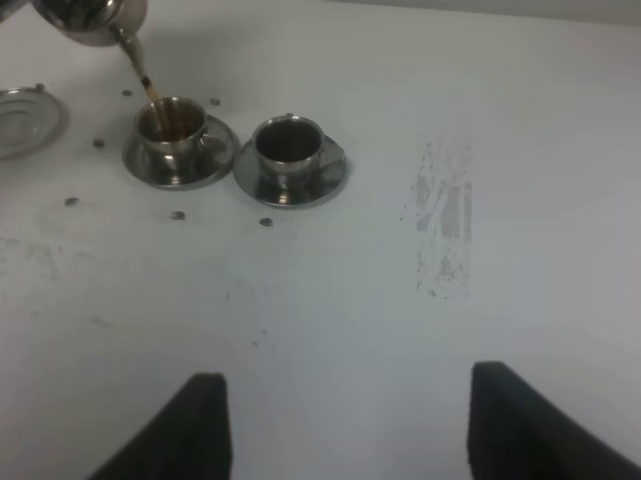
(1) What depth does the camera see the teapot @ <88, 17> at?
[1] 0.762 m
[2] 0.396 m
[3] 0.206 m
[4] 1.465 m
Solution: 2
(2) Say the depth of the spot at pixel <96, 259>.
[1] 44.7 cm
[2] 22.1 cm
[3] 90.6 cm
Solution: 1
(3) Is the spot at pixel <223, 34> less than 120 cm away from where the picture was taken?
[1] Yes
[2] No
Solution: 1
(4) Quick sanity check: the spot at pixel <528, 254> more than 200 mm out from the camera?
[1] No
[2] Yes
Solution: 2
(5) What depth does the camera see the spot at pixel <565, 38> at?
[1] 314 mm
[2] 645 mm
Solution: 2
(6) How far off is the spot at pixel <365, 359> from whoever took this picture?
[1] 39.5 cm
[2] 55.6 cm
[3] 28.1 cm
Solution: 1
